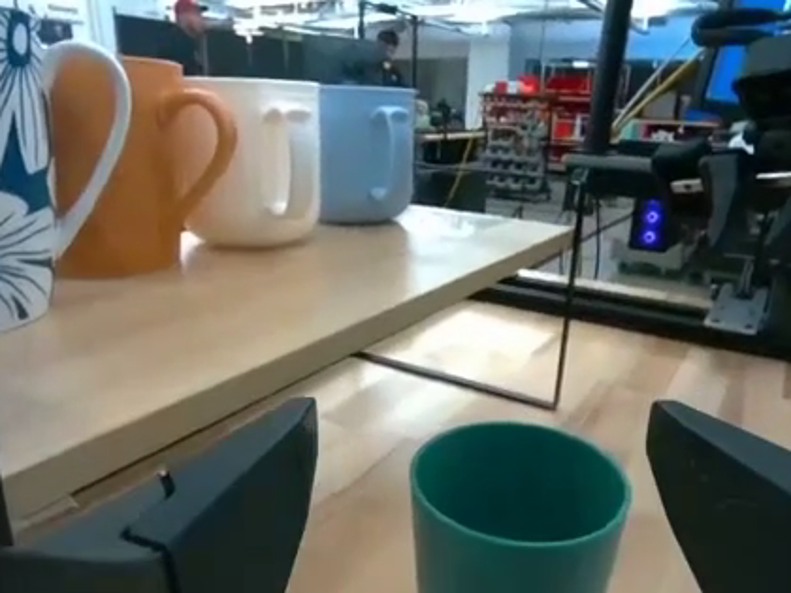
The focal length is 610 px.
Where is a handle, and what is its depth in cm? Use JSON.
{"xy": [68, 48], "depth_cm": 22.1}
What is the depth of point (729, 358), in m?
0.598
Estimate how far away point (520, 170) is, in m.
4.797
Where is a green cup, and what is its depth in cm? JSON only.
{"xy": [520, 490], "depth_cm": 26.0}
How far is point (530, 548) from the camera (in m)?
0.188
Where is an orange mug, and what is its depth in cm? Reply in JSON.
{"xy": [127, 243], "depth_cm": 28.1}
